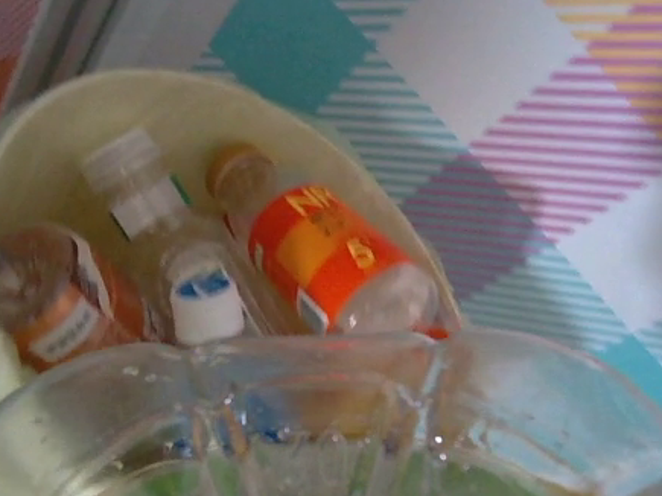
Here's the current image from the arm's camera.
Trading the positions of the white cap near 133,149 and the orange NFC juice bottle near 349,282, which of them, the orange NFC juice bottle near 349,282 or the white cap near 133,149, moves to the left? the orange NFC juice bottle
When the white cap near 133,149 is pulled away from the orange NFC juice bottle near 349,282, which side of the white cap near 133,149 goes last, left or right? right
